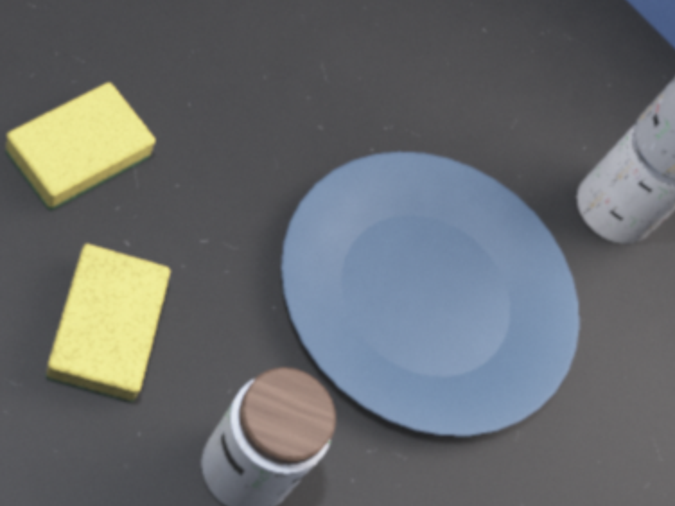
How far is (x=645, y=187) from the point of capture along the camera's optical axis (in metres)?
1.106

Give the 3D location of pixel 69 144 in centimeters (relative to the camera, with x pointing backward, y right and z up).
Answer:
(-103.0, -21.8, 8.8)

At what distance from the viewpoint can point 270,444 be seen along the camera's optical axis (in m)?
0.861

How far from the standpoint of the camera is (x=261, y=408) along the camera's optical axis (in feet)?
2.858

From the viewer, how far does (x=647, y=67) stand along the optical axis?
129.6 centimetres

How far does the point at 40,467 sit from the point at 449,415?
324mm

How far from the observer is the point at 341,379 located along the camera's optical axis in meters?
1.020

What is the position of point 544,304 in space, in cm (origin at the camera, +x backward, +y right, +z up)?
(-111.6, 17.4, -4.3)

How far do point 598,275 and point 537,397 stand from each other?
0.153 metres

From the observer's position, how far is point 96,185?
105.0 cm

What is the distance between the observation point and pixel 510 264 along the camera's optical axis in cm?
113.1

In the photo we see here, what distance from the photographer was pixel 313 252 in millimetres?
1072

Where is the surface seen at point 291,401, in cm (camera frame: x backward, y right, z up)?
(-88.0, -3.2, -10.1)

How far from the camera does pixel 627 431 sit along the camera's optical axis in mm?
1098
